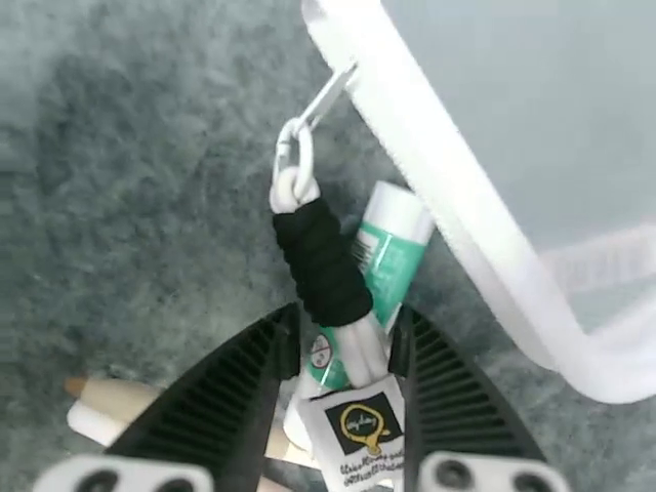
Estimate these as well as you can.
Looking at the point at <148, 340> and the point at <505, 437>, the camera sits closer to the point at <505, 437>.
In camera coordinates, the point at <451, 267> has a depth of 0.145m.
From where the picture was taken, the green-and-white glue stick at <390, 241> is about 0.129m away.
The distance from the camera to the point at <410, 167> is 0.134m.
